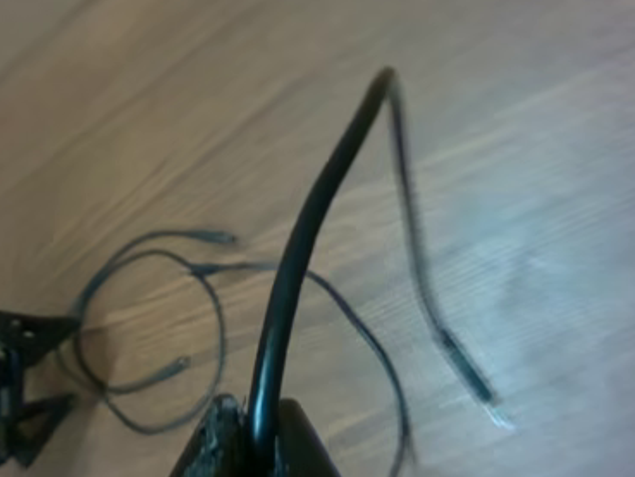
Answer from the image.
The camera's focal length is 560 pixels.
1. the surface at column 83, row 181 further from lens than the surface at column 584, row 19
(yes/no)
Yes.
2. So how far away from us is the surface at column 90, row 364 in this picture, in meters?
0.558 metres.
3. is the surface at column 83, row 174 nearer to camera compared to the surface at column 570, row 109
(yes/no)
No.
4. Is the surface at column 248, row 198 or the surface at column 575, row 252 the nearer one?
The surface at column 575, row 252.
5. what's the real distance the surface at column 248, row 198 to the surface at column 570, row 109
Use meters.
0.262 metres.
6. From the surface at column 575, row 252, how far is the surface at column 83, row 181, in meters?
0.485 metres.
